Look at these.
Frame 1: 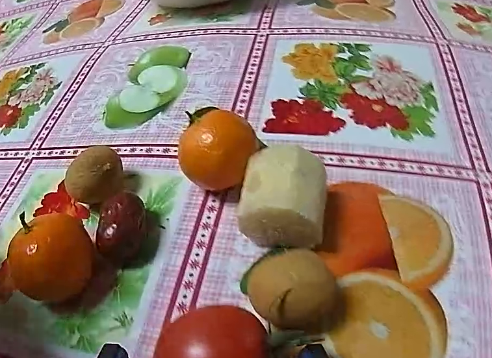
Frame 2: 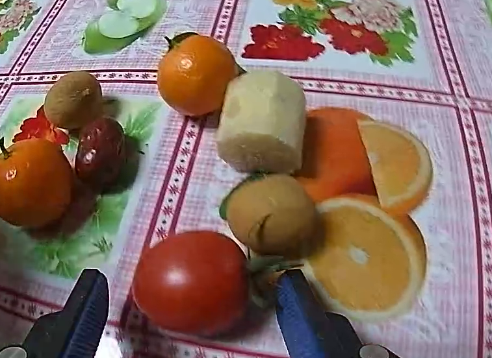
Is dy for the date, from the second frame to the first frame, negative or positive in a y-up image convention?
negative
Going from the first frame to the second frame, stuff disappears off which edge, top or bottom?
top
